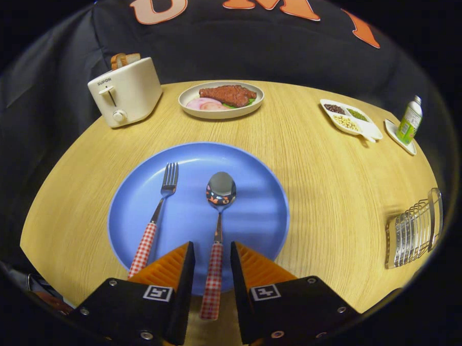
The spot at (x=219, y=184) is 3 centimetres above the table.
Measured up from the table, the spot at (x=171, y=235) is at 0 centimetres.
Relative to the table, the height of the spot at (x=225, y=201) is 2 centimetres.
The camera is 20 centimetres above the table.
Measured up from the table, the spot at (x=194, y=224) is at 0 centimetres.
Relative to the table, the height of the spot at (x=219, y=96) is 2 centimetres.
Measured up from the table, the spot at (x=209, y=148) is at 3 centimetres.
